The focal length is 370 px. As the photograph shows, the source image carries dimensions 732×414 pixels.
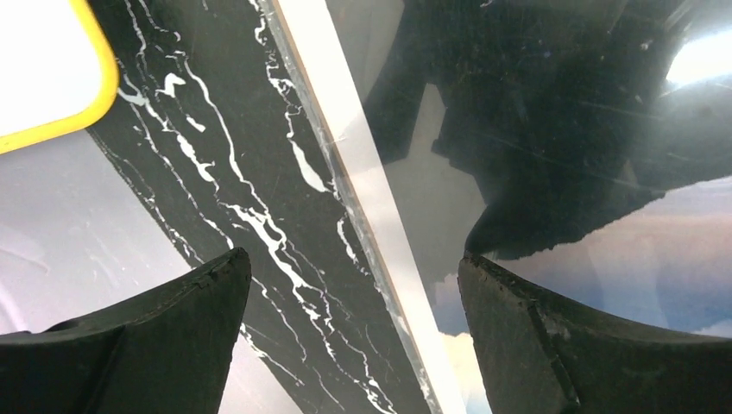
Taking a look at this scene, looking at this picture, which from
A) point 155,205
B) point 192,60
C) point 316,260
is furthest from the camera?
point 155,205

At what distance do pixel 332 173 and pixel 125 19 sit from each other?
0.116 m

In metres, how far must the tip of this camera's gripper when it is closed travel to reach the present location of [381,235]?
0.027

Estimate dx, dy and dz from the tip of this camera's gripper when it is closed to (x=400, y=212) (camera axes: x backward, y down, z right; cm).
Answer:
(-1.0, -1.7, 2.0)

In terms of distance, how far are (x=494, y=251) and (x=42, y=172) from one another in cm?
29.6

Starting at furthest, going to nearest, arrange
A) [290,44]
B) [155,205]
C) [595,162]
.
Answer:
[155,205] → [290,44] → [595,162]

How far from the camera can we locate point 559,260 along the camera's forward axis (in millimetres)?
138

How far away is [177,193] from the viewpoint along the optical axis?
22.6 centimetres

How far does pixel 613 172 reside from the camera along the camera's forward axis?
113mm

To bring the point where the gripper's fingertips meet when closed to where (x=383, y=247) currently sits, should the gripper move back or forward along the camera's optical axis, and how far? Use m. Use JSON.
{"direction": "forward", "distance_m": 0.027}

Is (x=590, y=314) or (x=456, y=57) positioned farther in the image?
(x=456, y=57)

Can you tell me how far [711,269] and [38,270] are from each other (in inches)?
13.91

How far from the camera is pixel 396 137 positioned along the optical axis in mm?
140

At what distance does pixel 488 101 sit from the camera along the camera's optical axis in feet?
0.385

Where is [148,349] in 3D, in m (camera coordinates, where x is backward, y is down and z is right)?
(-0.078, 0.029, -0.044)

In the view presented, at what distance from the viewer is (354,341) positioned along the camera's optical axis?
0.237m

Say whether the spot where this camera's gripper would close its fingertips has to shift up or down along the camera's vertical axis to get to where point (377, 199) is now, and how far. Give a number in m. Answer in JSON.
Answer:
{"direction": "up", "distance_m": 0.022}

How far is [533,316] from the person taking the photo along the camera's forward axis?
0.282 ft

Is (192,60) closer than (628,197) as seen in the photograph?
No

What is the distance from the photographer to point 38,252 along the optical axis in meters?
0.250

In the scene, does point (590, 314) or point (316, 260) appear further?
point (316, 260)

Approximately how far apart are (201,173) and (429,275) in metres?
0.133

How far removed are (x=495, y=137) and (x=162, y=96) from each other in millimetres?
157

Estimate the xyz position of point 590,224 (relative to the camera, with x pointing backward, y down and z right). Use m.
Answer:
(-0.126, 0.005, 0.078)

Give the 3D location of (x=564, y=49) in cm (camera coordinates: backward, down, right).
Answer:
(-10.1, -4.4, 5.6)

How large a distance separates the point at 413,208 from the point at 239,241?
121mm

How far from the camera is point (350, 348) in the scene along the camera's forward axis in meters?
0.244
